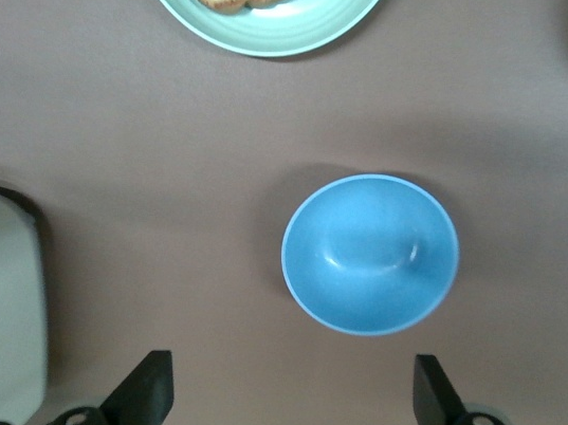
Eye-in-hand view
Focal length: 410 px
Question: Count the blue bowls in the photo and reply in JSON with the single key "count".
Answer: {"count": 1}

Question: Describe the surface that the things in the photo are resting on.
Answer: They are resting on a plain, smooth greyish-beige surface.

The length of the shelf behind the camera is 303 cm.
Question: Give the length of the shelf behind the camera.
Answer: The shelf behind the camera is 303 cm long.

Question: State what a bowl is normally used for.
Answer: A bowl is normally used for holding food such as soup, cereal or salad.

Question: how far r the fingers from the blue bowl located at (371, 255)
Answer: about 0.211 m

